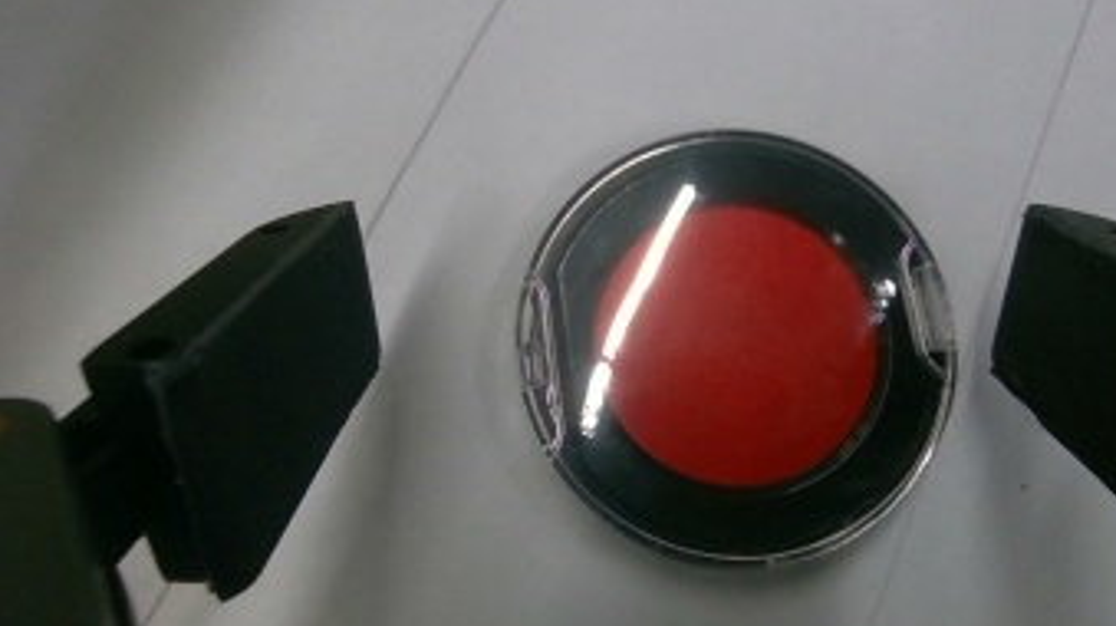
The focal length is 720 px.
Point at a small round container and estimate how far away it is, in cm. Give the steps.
Pixel: (739, 324)
Opposite edges: (521, 347), (953, 347)
Size in the image = 953 - 521 = 432 px
Real size: about 6.2 cm
Distance from the camera = focal length * real size / size in the image = 720 * 6.2 / 432 = 10.3 cm
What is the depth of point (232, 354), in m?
0.065
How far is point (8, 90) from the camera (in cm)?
11.6
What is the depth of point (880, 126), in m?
0.121
